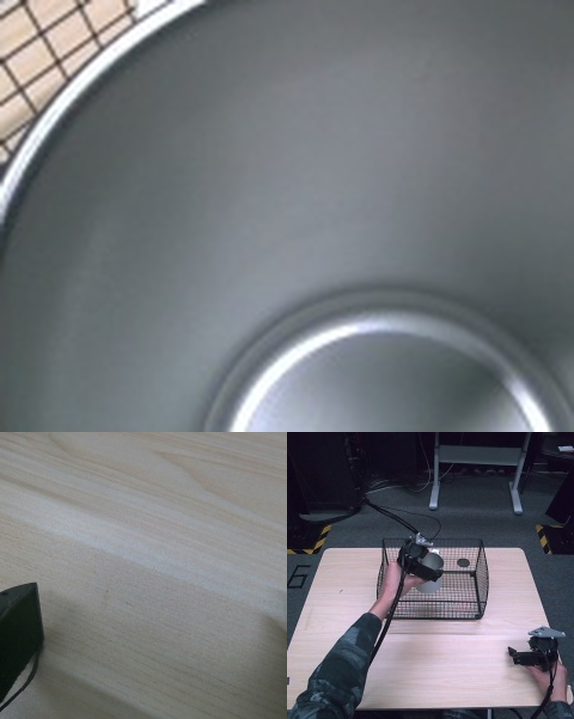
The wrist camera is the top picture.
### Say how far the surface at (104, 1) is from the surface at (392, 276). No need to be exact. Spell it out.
eleven inches

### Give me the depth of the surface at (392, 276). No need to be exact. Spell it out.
four inches

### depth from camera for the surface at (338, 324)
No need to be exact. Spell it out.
four inches

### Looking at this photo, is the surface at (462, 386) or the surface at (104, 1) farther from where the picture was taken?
the surface at (104, 1)

